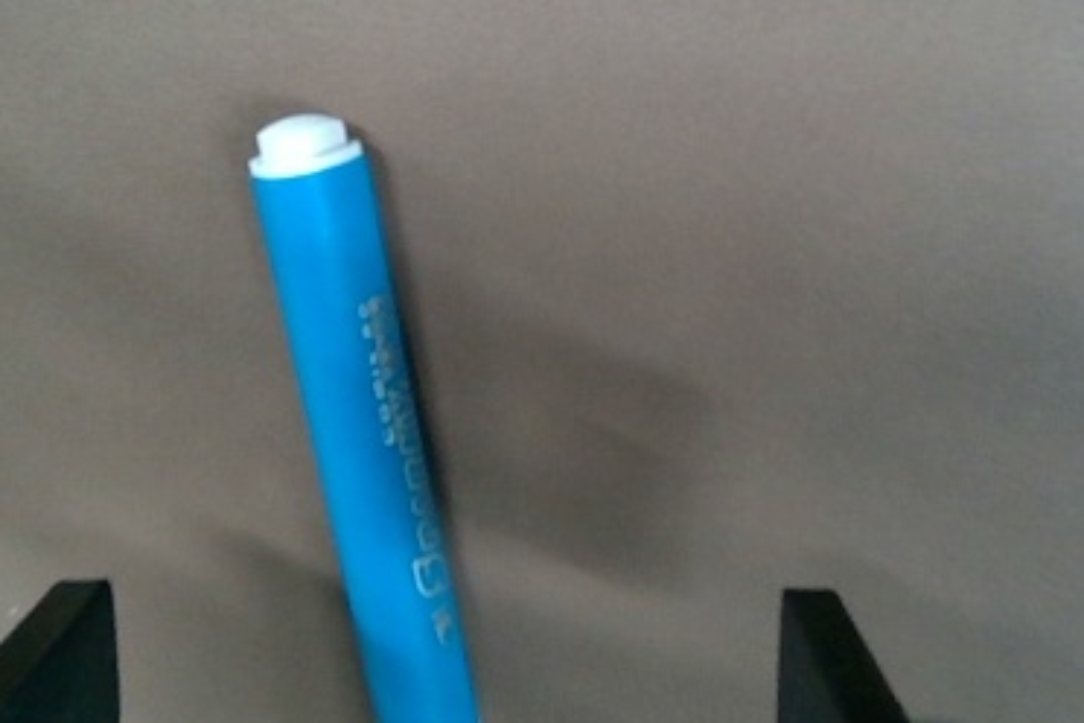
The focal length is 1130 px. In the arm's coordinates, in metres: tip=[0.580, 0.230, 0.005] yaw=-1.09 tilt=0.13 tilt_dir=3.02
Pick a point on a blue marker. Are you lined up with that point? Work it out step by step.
Blue marker: pixel (316, 199)
Going straight down, the gripper lands at: (460, 616)
Gap right in the image ~ -0.015 m
Gap up in the image ~ 0.064 m
Image right, in the arm's axes = (cos(yaw), sin(yaw)) = (cos(-1.09), sin(-1.09)) = (0.462, -0.887)
Image up, in the arm's axes = (-sin(yaw), cos(yaw)) = (0.887, 0.462)
Move = gap right * image right + gap up * image up = -0.015 * (0.462, -0.887) + 0.064 * (0.887, 0.462) = (0.050, 0.043) m
Target = tip + move = (0.580, 0.230) + (0.050, 0.043) = (0.630, 0.273) m
Length of the move = sqrt(0.050**2 + 0.043**2) = 0.066 m
Lined up (within 0.02 m)? 0.066 >= 0.02, so no
